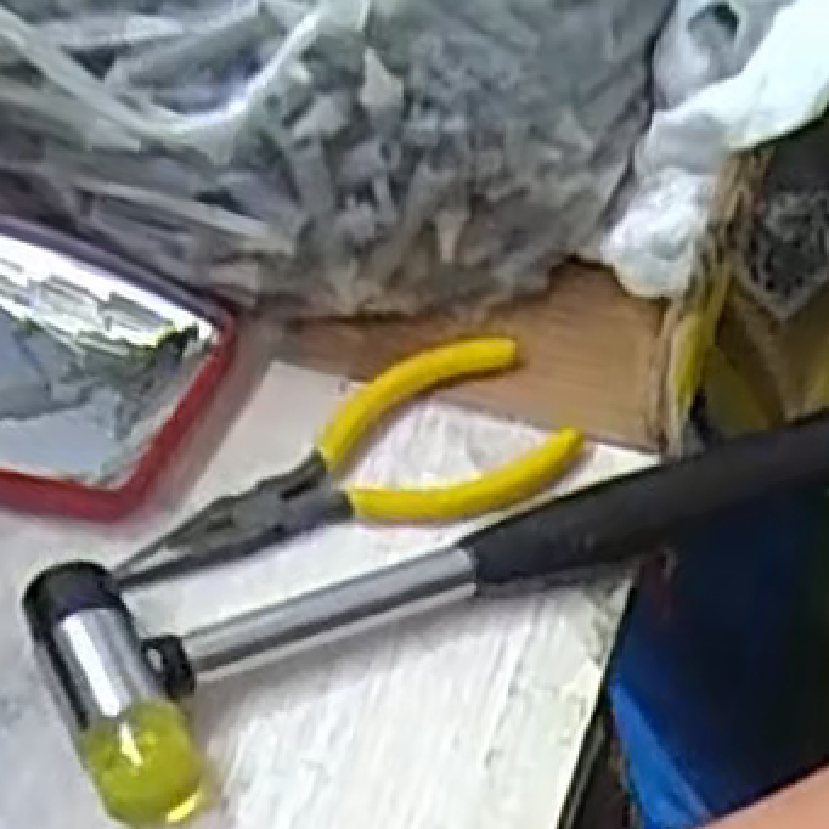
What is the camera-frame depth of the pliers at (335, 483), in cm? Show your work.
Opposite edges: (109, 574), (582, 437)
Physical size parallel to the image plane ≈ 12.5 cm
Size in the image = √((582 − 109)² + (574 − 437)²) = 492 px
Focal length ≈ 1860 px
Depth = focal length × physical size / size in the image = 1860 × 12.5 / 492 = 47.3 cm
